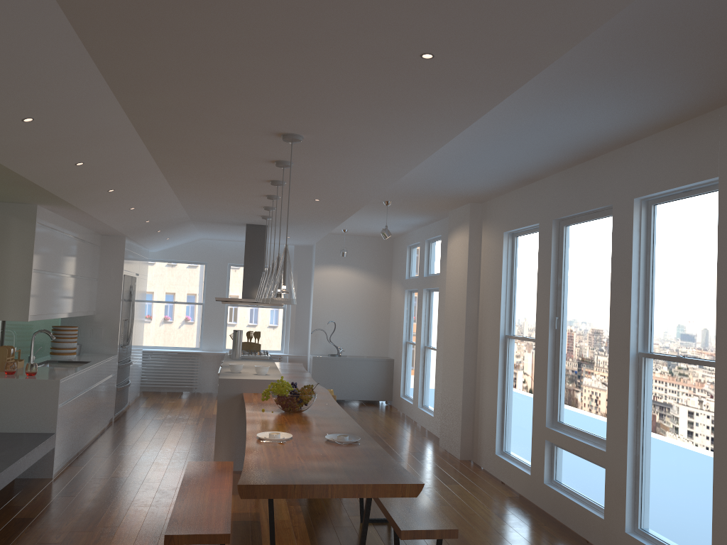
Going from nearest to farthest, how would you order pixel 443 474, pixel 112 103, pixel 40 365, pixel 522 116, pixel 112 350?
pixel 112 103 < pixel 522 116 < pixel 443 474 < pixel 40 365 < pixel 112 350

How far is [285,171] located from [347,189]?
29.4 inches

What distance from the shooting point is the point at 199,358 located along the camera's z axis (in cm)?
1030

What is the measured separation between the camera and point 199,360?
10.3 metres

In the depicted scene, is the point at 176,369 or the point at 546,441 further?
the point at 176,369

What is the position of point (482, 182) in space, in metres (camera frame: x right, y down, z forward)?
(1.07, -0.80, 5.64)

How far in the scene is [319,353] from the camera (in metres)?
10.2

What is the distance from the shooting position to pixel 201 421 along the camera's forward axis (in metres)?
7.91

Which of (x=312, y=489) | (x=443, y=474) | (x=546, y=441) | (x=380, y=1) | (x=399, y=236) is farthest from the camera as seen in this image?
(x=399, y=236)

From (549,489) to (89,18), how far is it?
446cm

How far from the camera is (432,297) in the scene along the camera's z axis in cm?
863

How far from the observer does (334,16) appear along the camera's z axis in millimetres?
2140

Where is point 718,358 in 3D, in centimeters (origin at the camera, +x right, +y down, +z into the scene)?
(185, 45, 329)

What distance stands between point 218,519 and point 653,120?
3.30 m

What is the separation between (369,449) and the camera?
12.2 feet

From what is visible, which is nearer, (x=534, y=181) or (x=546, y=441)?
(x=546, y=441)

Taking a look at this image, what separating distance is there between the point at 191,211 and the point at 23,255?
2.17m

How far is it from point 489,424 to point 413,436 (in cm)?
171

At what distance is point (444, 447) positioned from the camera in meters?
7.07

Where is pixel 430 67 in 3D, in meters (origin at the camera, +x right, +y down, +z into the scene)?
(0.27, -0.83, 2.55)

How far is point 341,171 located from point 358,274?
5868 millimetres

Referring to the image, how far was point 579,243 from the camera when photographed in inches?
191
